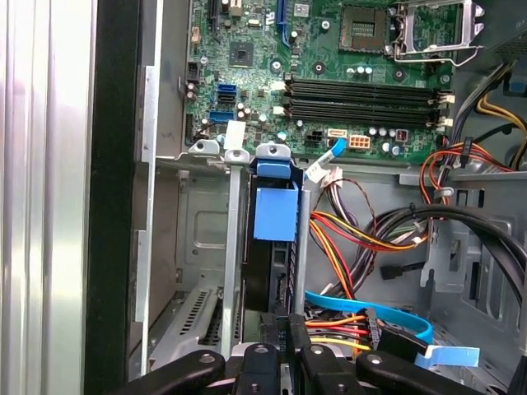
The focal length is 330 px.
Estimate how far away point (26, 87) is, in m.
0.313
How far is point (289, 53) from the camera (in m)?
0.297
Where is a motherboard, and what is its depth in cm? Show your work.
Position in the image: (305, 70)
Opposite edges: (187, 71), (449, 84)
Size in pixels = √((449 − 187)² + (84 − 71)²) = 262 px
Real size ≈ 24.2 cm
Distance from the camera = focal length × real size / size in pixels = 330 × 24.2 / 262 = 30.5 cm
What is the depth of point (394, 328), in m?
0.128
